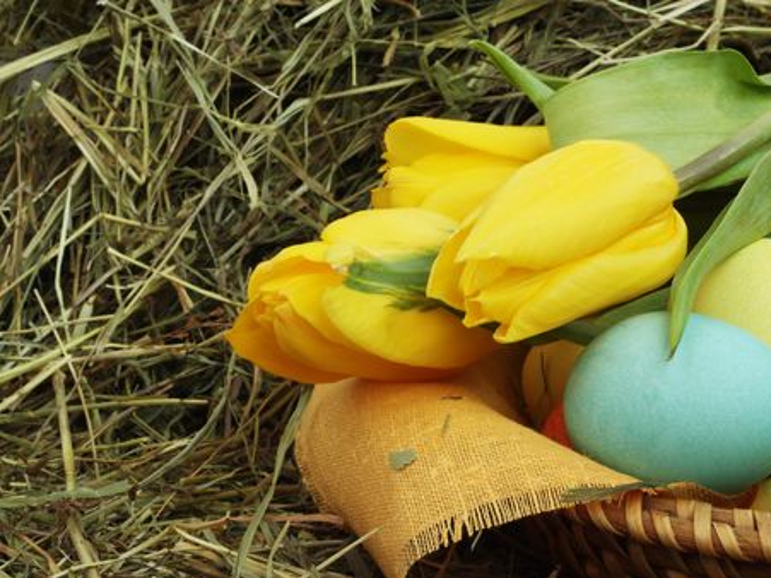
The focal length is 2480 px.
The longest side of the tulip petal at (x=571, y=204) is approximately 5.4 cm.
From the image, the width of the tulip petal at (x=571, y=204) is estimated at 2.6 cm.
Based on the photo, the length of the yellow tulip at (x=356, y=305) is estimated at 6.1 cm.
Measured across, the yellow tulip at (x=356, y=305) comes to 3.9 cm.
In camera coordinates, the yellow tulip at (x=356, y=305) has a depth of 59.7 cm.
